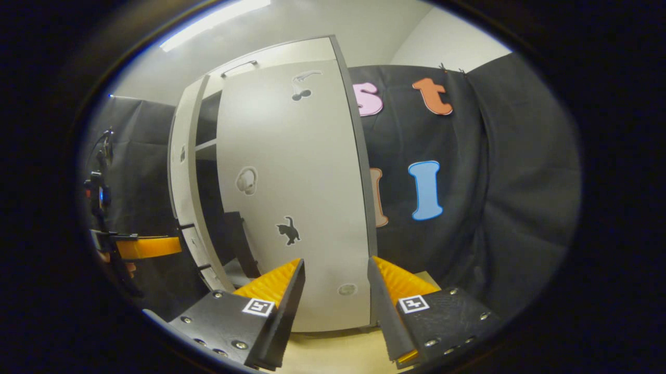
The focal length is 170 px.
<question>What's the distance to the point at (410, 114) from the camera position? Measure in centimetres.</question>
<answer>68.3 cm</answer>
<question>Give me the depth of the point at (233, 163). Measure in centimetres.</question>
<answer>34.0 cm</answer>
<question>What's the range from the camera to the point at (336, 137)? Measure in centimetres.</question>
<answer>30.4 cm</answer>
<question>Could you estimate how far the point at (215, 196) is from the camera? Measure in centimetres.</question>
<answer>51.4 cm</answer>
